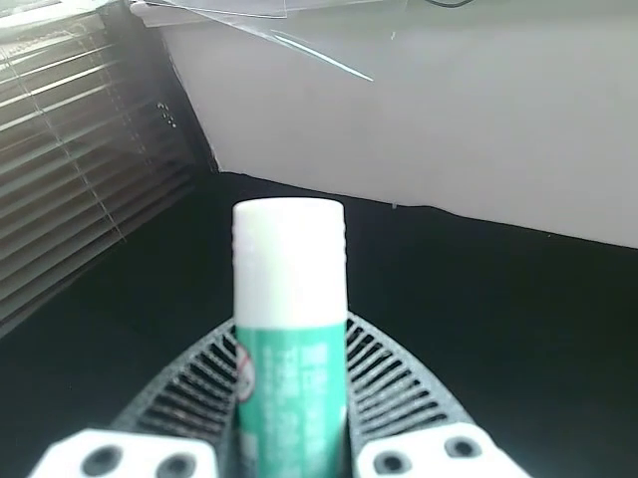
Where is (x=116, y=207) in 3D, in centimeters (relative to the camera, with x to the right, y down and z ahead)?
(-32.1, -4.7, 67.4)

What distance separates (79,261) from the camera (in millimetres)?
638

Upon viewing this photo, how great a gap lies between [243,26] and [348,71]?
0.374 ft

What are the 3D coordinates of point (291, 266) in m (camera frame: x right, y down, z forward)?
(-0.008, 0.005, 0.086)

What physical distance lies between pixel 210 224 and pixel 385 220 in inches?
10.36

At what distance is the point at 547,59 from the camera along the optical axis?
351mm

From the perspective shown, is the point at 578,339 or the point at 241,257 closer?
the point at 241,257

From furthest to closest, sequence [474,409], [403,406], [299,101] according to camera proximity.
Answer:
[299,101]
[474,409]
[403,406]

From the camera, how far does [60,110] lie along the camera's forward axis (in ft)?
1.950

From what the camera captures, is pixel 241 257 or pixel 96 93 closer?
pixel 241 257

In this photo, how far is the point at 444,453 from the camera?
7.5 cm

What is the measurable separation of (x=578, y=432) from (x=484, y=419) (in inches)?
2.54

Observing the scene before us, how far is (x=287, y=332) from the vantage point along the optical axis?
0.278 ft

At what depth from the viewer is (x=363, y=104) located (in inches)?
19.45

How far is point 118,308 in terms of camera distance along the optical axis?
553 mm

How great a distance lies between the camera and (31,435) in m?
0.430

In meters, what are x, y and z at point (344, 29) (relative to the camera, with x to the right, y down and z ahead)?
(0.013, -0.207, 0.446)

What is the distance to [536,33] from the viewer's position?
0.343 meters

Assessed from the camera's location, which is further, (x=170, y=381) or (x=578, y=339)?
(x=578, y=339)

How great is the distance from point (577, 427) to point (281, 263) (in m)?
0.335

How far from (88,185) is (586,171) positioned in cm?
61.6

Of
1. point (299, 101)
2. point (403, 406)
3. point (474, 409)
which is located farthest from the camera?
point (299, 101)

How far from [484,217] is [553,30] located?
8.23 inches
